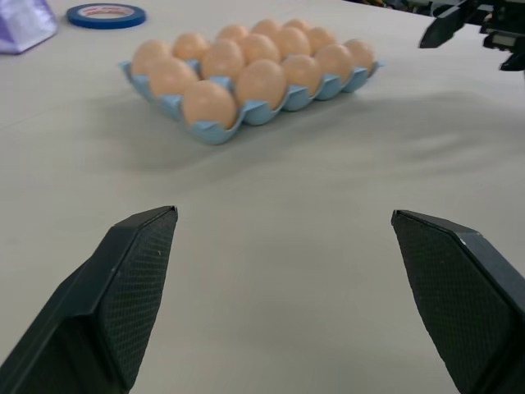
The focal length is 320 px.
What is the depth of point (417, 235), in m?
0.088
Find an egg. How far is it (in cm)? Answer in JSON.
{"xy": [207, 102], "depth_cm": 24.0}
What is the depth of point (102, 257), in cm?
6.7
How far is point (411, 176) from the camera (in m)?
0.243
